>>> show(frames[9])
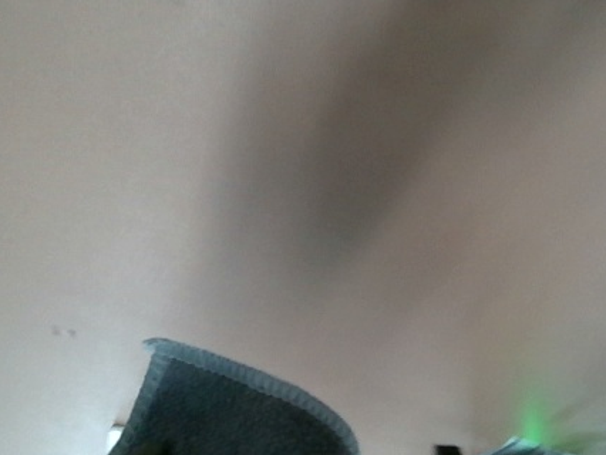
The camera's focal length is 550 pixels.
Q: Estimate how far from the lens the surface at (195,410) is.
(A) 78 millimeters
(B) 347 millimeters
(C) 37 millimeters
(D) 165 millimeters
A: (D)
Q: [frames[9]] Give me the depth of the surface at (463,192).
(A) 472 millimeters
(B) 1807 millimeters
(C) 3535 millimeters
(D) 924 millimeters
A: (A)
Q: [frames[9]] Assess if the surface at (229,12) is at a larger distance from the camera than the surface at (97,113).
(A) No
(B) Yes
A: (A)
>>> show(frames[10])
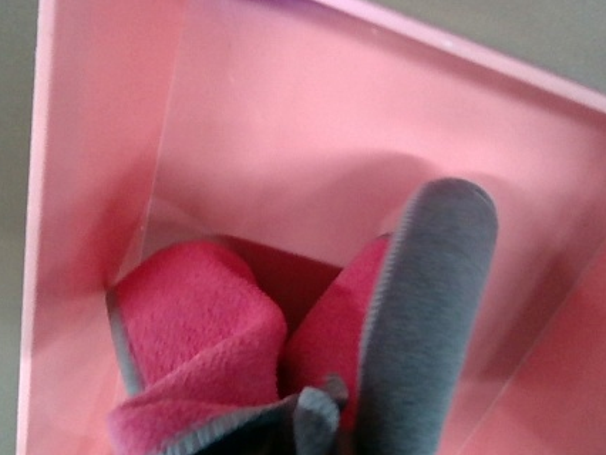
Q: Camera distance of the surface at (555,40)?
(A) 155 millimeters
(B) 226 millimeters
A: (B)
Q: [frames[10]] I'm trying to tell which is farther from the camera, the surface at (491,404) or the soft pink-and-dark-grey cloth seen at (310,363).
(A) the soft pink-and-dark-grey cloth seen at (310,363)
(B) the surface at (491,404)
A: (B)
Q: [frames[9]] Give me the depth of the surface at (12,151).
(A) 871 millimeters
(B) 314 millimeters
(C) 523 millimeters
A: (C)
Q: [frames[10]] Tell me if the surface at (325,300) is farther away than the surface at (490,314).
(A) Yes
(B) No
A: (B)
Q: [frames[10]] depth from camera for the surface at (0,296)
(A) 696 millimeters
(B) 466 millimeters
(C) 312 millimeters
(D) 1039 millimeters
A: (C)
